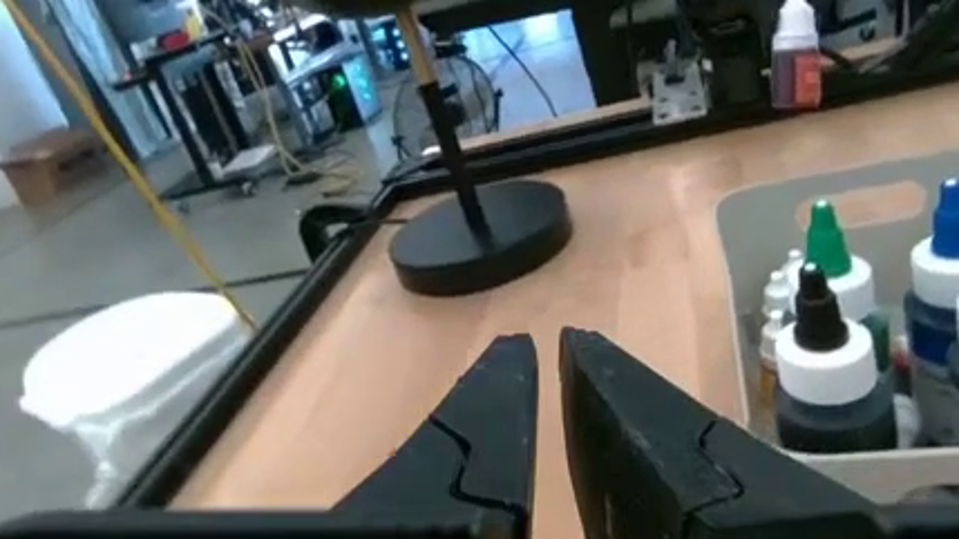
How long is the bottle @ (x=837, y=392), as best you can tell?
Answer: around 0.046m
